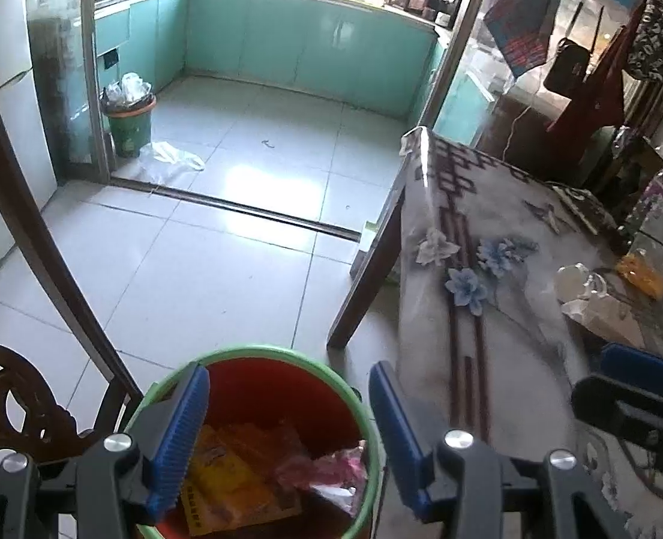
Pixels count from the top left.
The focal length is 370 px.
Q: distance camera the spot at 315,91
a) 5121 mm
b) 10949 mm
c) 2395 mm
A: c
Q: distance from camera to the spot at 435,18?
a) 4164 mm
b) 2041 mm
A: b
Q: Is the spot at 279,416 nearer to the camera than the spot at 353,343, or the other way round?
a) the spot at 279,416
b) the spot at 353,343
A: a
Q: Which of these two is further from the camera: the spot at 345,338, the spot at 414,490?
a) the spot at 414,490
b) the spot at 345,338
A: b
